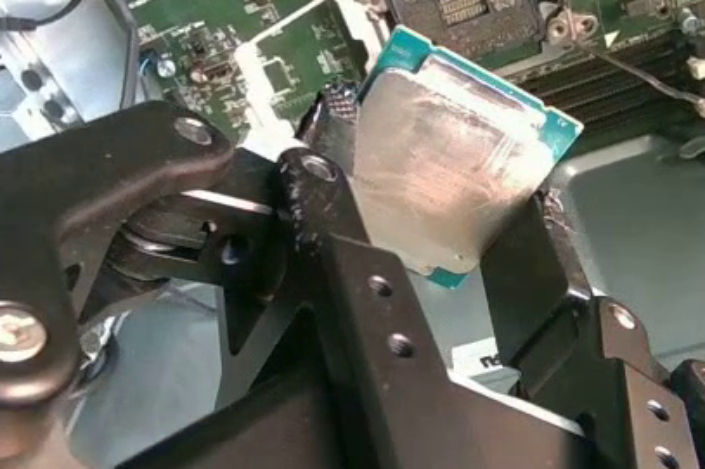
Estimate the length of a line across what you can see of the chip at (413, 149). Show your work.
Real size ≈ 4.0 cm
Edges: (356, 117), (515, 206)
Size in the image = √((515 − 356)² + (206 − 117)²) = 182 px
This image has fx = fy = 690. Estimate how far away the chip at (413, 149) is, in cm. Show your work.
Depth = focal length × real size / size in the image = 690 × 4.0 / 182 = 15.2 cm
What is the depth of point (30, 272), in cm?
6.8
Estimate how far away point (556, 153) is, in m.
0.14
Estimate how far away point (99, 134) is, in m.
0.09
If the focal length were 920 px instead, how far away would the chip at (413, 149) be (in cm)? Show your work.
Depth = focal length × real size / size in the image = 920 × 4.0 / 182 = 20.2 cm
